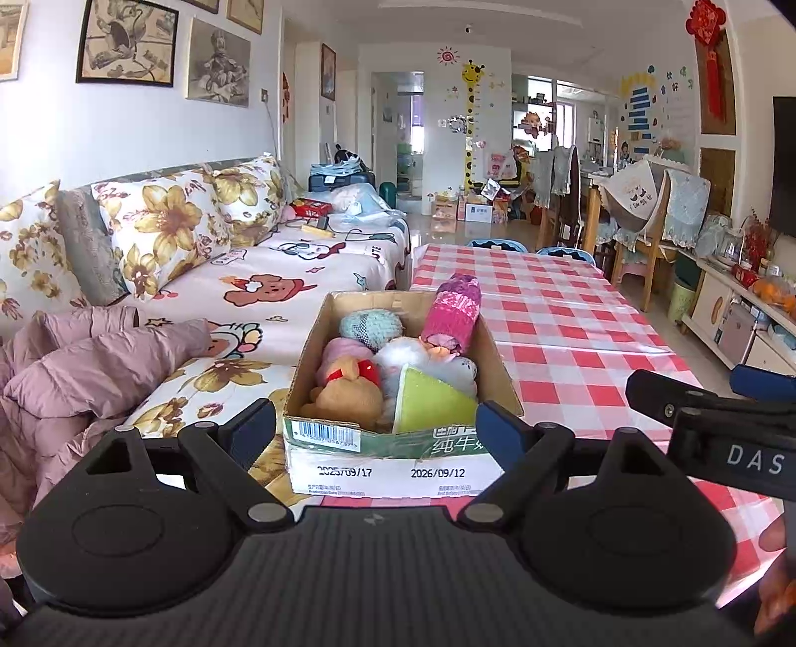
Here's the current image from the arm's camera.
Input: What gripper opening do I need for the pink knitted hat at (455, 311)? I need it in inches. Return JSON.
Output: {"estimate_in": 2.2}
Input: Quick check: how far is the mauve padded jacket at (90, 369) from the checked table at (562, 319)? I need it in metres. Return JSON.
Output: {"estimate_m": 0.836}
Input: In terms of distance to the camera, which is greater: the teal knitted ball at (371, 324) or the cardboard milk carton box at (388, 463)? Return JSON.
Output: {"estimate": "teal knitted ball"}
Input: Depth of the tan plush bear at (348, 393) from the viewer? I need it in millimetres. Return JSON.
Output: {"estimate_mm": 321}
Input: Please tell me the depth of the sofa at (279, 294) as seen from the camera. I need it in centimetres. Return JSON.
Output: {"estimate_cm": 104.1}
